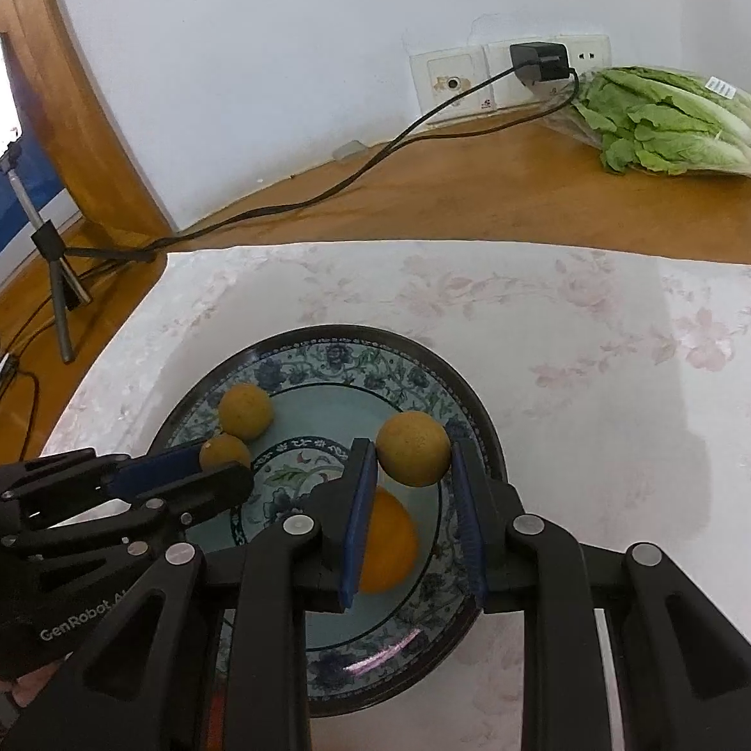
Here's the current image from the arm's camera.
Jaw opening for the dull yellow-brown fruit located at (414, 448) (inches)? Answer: 0.9 inches wide.
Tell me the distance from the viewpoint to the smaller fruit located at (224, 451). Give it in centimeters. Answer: 15.3 centimeters from the camera.
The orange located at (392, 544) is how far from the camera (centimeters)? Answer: It's about 11.3 centimeters away.
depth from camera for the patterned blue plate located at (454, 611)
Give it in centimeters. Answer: Estimated at 10.6 centimeters.
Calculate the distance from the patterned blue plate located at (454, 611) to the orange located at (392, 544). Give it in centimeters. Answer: Roughly 3.1 centimeters.
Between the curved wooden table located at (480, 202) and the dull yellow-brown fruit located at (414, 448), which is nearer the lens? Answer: Pretty sure it's the dull yellow-brown fruit.
